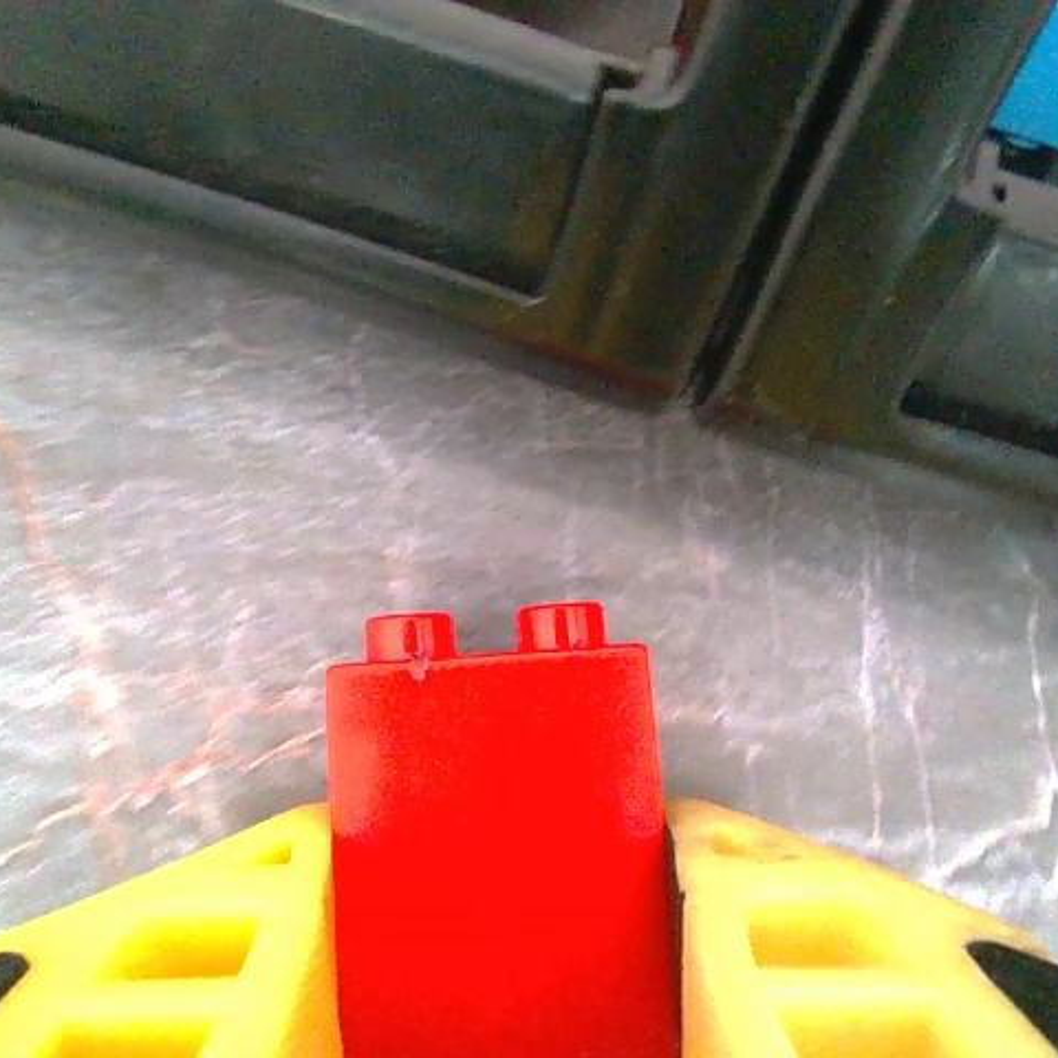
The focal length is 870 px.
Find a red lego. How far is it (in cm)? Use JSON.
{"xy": [508, 891], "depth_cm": 8.1}
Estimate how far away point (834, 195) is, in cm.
6.3
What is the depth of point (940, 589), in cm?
10.8
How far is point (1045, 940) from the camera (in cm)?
10.2
